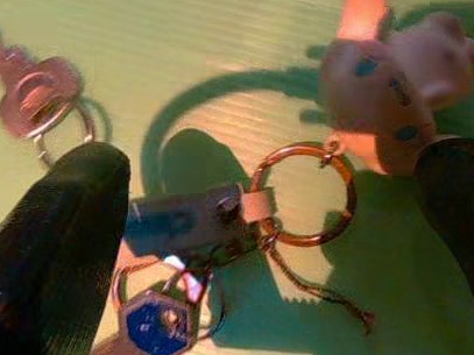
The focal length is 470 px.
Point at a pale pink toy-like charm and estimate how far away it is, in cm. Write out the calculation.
Position in the image: (384, 82)
Endpoints: (325, 57), (446, 106)
Apparent size = sqrt((446 - 325)^2 + (106 - 57)^2) = 131 px
Physical size: about 3.1 cm
Depth = focal length * physical size / apparent size = 470 * 3.1 / 131 = 11.1 cm
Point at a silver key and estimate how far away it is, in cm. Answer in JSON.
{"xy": [42, 90], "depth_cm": 13.6}
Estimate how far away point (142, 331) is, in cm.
12.1
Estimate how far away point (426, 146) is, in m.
0.099
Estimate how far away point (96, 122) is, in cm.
13.2
